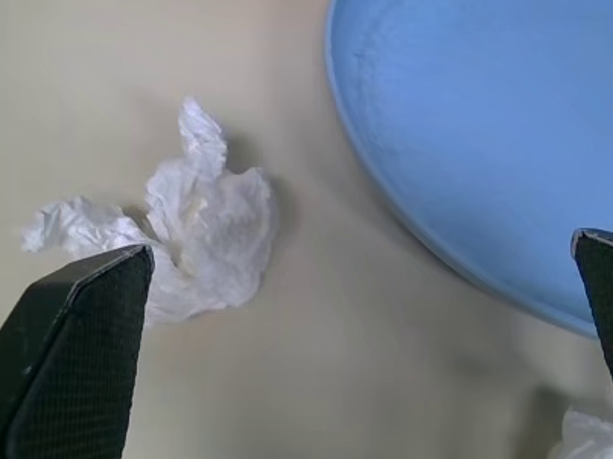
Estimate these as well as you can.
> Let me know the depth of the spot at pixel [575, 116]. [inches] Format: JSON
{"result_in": 8.6}
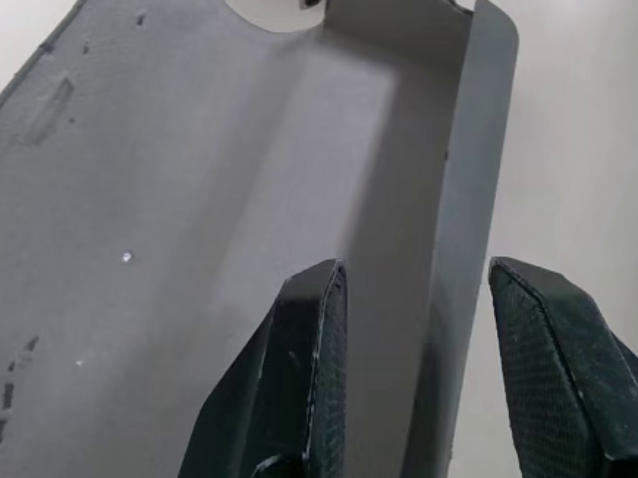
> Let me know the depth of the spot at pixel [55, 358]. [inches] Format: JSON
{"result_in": 5.2}
